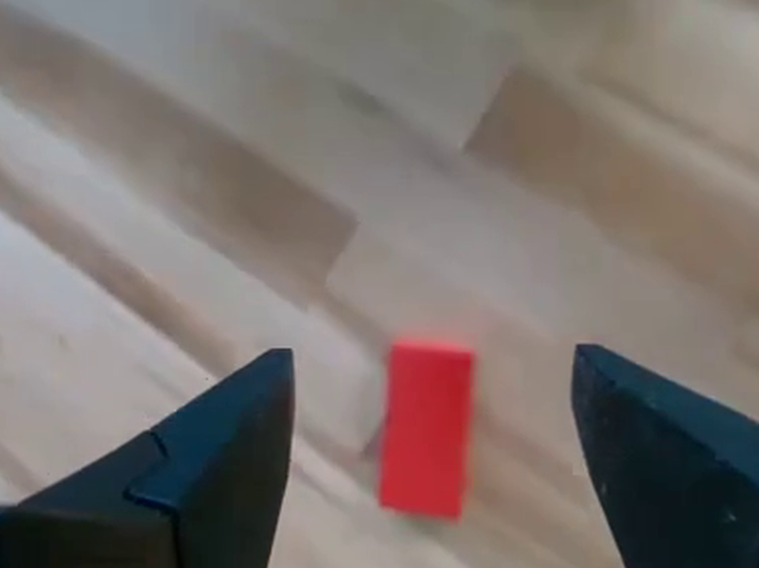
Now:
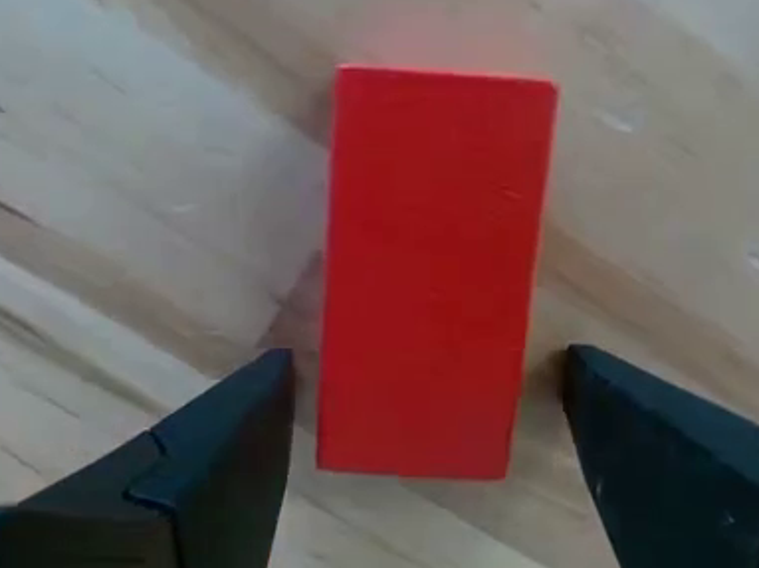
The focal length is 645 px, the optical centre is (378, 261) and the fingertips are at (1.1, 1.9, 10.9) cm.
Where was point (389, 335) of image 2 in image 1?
[410, 448]
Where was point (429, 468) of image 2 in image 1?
[426, 509]
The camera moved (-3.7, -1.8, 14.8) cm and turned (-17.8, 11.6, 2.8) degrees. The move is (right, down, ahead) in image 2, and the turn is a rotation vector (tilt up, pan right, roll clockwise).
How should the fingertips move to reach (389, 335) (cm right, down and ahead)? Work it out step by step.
Same point in image 1: (410, 448)
Lens distortion: small
Corrected for the turn = (410, 448) rotated by (17.8, -11.6, -2.8) degrees = (283, 244)
Disparity in x = 283 − 389 = -106 px
Pixels from centre = 283 − 378 = -95 px
Depth = (focal length × move right − pixels from centre × move ahead) ÷ disparity = (645 × (-3.7) − (-95) × 14.8) ÷ (-106) = (-2386.5 − (-1406)) ÷ (-106) = -980.5 ÷ (-106) = 9.2 cm
Right of the camera = (x − centre x) × depth ÷ focal length = (389 − 378) × 9.2 ÷ 645 = 0.2 cm
Down from the camera = (y − centre y) × depth ÷ focal length = (335 − 261) × 9.2 ÷ 645 = 1.1 cm
Offset = (right, down, depth) − fingertips = (0.2, 1.1, 9.2) − (1.1, 1.9, 10.9) = (-0.9, -0.8, -1.7) cm
Would the fingertips close on that exact spot? maybe
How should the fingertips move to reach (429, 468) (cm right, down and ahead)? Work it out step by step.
Same point in image 1: (426, 509)
Lens distortion: small
Corrected for the turn = (426, 509) rotated by (17.8, -11.6, -2.8) degrees = (302, 298)
Disparity in y = 298 − 468 = -170 px
Pixels from centre = 298 − 261 = 37 px
Depth = (focal length × move down − pixels from centre × move ahead) ÷ disparity = (645 × (-1.8) − 37 × 14.8) ÷ (-170) = (-1161 − 547.6) ÷ (-170) = -1708.6 ÷ (-170) = 10.1 cm
Right of the camera = (x − centre x) × depth ÷ focal length = (429 − 378) × 10.1 ÷ 645 = 0.8 cm
Down from the camera = (y − centre y) × depth ÷ focal length = (468 − 261) × 10.1 ÷ 645 = 3.2 cm
Offset = (right, down, depth) − fingertips = (0.8, 3.2, 10.1) − (1.1, 1.9, 10.9) = (-0.3, 1.3, -0.8) cm
Would the fingertips close on that exact spot? maybe
